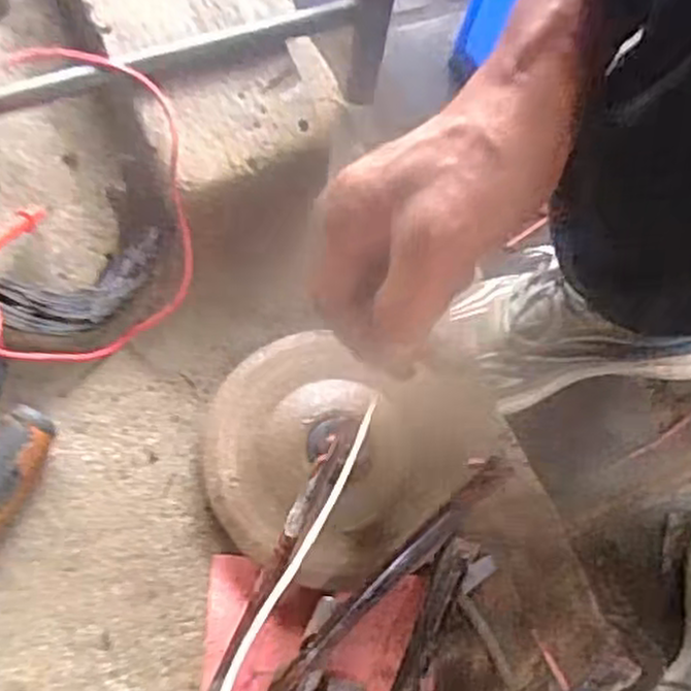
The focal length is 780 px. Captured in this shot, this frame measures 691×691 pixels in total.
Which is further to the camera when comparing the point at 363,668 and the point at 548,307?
the point at 548,307

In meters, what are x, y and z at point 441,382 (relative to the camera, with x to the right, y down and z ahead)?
(0.053, 0.024, 0.456)

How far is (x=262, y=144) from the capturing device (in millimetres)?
440

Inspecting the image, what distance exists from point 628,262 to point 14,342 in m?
0.312

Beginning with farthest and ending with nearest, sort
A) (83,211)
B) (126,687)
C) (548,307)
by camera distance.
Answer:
(548,307) → (83,211) → (126,687)

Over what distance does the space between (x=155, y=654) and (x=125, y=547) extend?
0.196ft

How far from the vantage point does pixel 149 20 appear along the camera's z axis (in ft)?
1.508

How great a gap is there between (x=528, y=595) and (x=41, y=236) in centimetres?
35.3

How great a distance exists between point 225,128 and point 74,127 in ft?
0.383

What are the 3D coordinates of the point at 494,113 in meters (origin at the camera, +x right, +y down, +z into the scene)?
(0.056, -0.088, 0.333)

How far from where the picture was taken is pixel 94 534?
15.77 inches

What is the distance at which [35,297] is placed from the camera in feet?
1.399

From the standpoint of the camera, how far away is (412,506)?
0.426m

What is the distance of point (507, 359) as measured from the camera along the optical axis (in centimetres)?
61.5

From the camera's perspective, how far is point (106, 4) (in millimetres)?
464

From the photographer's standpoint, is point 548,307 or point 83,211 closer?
point 83,211

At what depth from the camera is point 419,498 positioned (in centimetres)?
43.0

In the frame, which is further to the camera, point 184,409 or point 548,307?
point 548,307

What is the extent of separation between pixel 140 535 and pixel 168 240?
0.168 metres

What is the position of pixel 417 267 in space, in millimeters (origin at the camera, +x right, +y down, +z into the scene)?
(28, -29, 331)

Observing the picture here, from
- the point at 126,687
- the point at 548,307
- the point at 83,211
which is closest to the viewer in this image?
the point at 126,687

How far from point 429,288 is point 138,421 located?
19.1 cm

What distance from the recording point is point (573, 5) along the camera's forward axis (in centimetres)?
33.5
